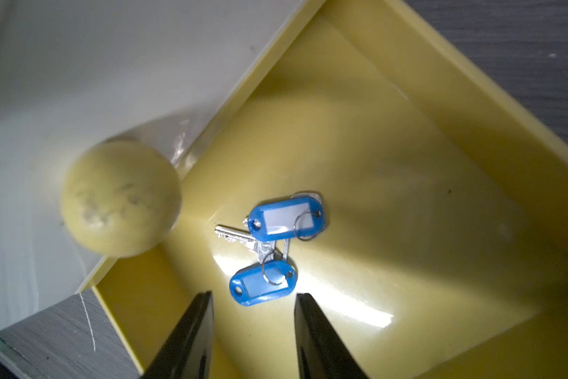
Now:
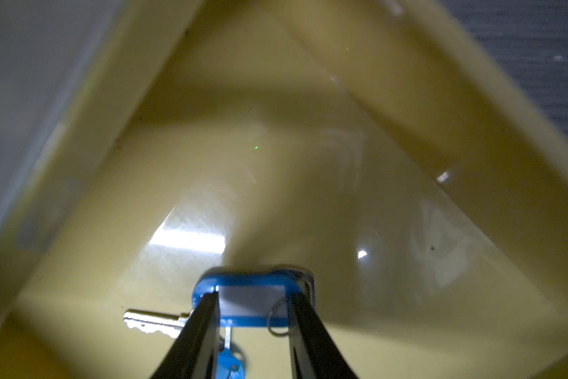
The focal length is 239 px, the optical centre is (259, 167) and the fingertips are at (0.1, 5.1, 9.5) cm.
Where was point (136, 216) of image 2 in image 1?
[235, 161]
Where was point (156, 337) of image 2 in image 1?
[235, 246]
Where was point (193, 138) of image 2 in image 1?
[283, 109]
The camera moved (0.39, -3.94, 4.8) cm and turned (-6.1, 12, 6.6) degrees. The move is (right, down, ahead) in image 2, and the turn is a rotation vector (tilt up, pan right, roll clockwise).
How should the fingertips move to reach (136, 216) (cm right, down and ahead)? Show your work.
Match in image 1: (235, 161)
Lens distortion: small
Without the rotation = (235, 161) rotated by (6.1, -12, -6.6) degrees = (180, 140)
Parallax in y = 140 - 216 = -76 px
Pixels from centre = 140 - 167 = -27 px
Depth = (focal length · move down - pixels from centre · move ahead) / parallax = (239 · (-3.94) - (-27) · 4.8) / (-76) = (-941.66 - (-129.6)) / (-76) = -812.06 / (-76) = 10.7 cm
Right of the camera ≈ -5.5 cm
Down from the camera ≈ 2.0 cm
From the fingertips = (right, down, depth) - fingertips = (-5.5, 2.0, 10.7) - (0.1, 5.1, 9.5) = (-5.6, -3.1, 1.2) cm
Would the fingertips close on that exact spot? no
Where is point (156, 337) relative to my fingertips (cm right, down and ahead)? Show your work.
Match in image 1: (235, 246)
Lens distortion: small
Without the rotation = (235, 246) rotated by (6.1, -12, -6.6) degrees = (192, 226)
Parallax in y = 226 - 337 = -111 px
Pixels from centre = 226 - 167 = 59 px
Depth = (focal length · move down - pixels from centre · move ahead) / parallax = (239 · (-3.94) - 59 · 4.8) / (-111) = (-941.66 - 283.2) / (-111) = -1224.86 / (-111) = 11.0 cm
Right of the camera ≈ -4.8 cm
Down from the camera ≈ 7.3 cm
From the fingertips = (right, down, depth) - fingertips = (-4.8, 7.3, 11.0) - (0.1, 5.1, 9.5) = (-4.9, 2.2, 1.5) cm
Would the fingertips close on that exact spot? no
